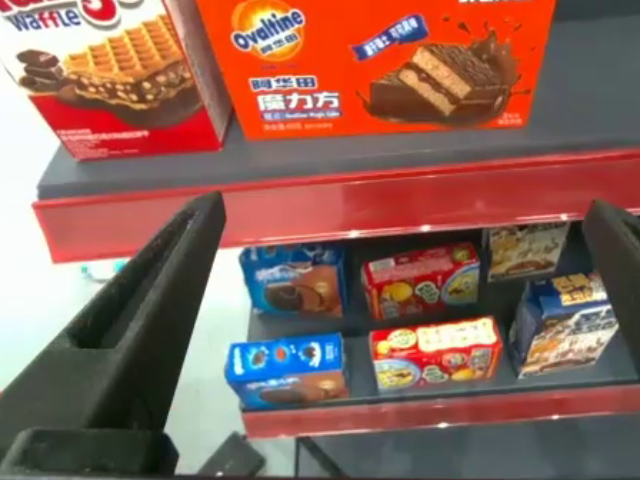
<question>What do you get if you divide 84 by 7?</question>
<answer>12</answer>
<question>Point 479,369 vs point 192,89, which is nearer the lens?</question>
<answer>point 192,89</answer>
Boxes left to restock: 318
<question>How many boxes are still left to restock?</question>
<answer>318 boxes</answer>
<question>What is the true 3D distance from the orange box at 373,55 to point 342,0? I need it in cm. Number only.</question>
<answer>2.8</answer>
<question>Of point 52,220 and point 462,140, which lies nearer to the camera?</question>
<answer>point 462,140</answer>
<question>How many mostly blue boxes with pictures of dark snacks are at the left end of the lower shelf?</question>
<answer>Two</answer>
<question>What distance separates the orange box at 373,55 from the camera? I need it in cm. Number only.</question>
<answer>21.9</answer>
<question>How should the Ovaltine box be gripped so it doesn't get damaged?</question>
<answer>Gently by its sides, without crushing the cardboard</answer>
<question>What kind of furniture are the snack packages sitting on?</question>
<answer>Dark shelves with red front edges</answer>
